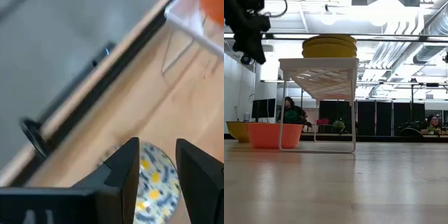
Operator: Which is the closer of the two, the bowl located at <153, 183> or the spot at <23, 25>? Tell me briefly.
Robot: The bowl located at <153, 183> is in front.
Operator: Depth to the spot at <135, 146>, please. Tell me briefly.
Robot: The depth is 9.2 centimetres.
Operator: Report the depth value at the spot at <220, 205>. Tell me briefly.
Robot: Depth: 5.6 centimetres.
Operator: How far off is the spot at <164, 204> from the bowl located at <153, 183>? Tell me briefly.
Robot: It comes to 3.6 centimetres.
Operator: What's the camera's distance to the spot at <213, 158>? Tell me briefly.
Robot: Looks like 7.5 centimetres.
Operator: How far away from the viewer does the spot at <38, 60> sit? Tell me briefly.
Robot: Around 147.7 centimetres.
